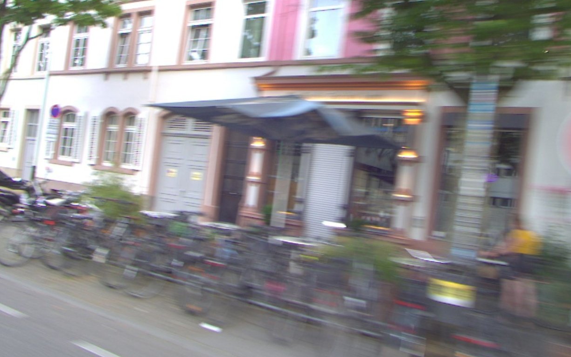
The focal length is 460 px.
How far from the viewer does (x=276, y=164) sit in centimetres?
1280

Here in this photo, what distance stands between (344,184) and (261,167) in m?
2.48

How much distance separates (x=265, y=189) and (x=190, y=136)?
10.9 ft

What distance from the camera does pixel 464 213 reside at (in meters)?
5.27

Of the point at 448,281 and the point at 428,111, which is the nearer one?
the point at 448,281

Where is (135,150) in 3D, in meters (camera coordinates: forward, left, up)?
(15.01, 4.83, 0.87)

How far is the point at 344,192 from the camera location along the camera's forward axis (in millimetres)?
10951

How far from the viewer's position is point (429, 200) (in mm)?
10021

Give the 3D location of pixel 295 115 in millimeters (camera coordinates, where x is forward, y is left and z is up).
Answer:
(5692, -121, 735)

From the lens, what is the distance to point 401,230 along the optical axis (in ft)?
33.1

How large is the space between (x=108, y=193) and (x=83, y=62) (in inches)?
392

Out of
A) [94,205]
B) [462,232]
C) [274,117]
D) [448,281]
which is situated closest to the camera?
[448,281]

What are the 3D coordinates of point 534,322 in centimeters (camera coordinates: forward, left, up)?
(710, -392, -218)

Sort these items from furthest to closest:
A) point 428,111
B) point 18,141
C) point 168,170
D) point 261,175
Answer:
point 18,141, point 168,170, point 261,175, point 428,111

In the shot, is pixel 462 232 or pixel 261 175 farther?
pixel 261 175

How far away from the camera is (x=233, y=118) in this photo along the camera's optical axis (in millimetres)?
7573

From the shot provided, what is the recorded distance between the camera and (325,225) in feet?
37.0

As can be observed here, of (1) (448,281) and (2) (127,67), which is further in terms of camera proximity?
(2) (127,67)

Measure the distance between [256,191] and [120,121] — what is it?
6289 mm

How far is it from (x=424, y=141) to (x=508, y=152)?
4211mm

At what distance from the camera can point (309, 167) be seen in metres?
11.6

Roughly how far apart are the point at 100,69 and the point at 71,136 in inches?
113

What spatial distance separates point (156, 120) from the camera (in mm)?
14857
